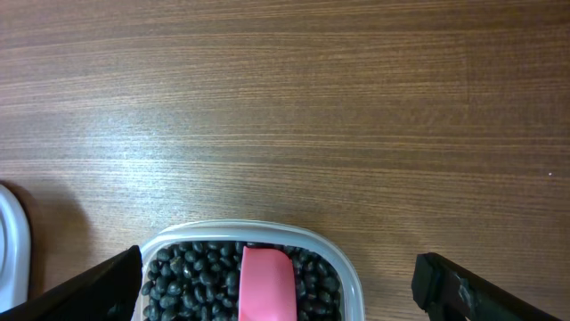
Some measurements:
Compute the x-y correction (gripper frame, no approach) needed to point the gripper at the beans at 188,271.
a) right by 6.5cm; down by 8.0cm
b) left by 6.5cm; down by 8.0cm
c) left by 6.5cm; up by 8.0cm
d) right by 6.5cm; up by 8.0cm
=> b
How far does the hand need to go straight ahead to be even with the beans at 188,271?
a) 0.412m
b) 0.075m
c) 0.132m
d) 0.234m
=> b
